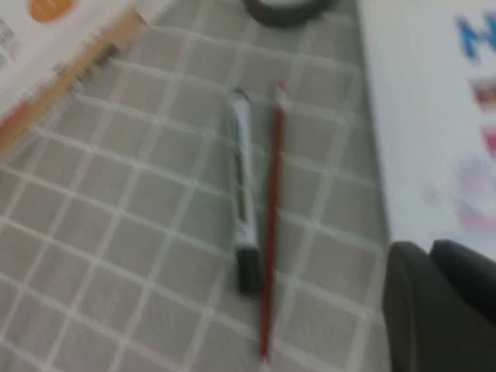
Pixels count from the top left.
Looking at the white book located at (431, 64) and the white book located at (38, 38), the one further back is the white book located at (38, 38).
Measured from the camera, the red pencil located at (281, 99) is 14.1 inches away.
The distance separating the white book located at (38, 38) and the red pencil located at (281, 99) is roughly 8.3 inches.
